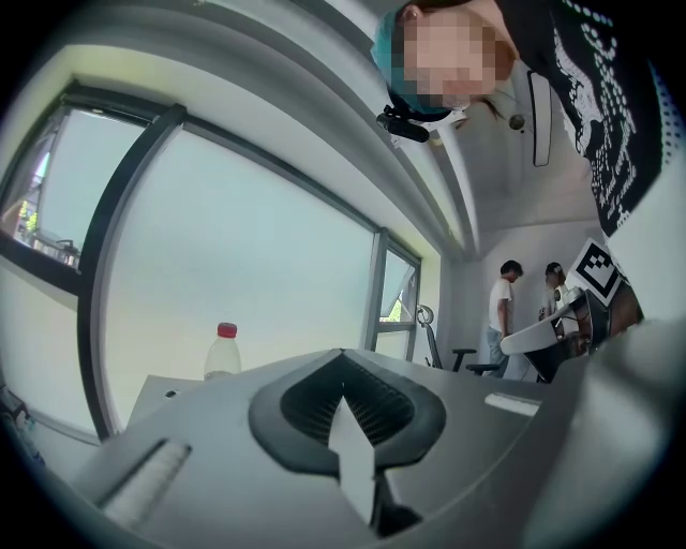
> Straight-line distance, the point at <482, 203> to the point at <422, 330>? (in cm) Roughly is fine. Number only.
252
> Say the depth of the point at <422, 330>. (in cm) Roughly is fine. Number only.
173
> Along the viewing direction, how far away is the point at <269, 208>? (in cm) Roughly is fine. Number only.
82
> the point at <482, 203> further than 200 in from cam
no
